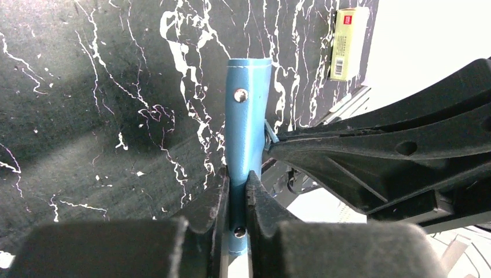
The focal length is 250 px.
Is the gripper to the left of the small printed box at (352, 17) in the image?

yes

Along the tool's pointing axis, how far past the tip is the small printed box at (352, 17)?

0.314 m

